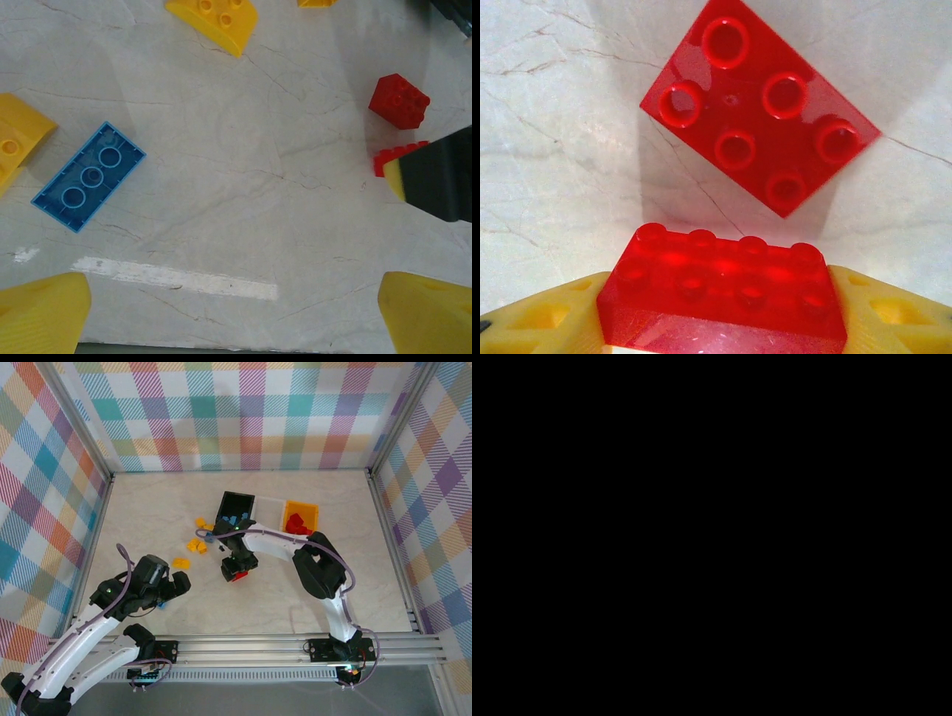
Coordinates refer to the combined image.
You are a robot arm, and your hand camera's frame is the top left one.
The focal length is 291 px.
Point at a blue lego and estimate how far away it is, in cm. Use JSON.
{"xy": [89, 176], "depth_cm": 17.6}
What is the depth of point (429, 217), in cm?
31.1
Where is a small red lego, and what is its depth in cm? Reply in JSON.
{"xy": [400, 100], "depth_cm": 25.5}
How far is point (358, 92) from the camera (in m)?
0.265
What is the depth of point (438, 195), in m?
0.194
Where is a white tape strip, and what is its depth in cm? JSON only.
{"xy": [178, 276], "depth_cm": 22.1}
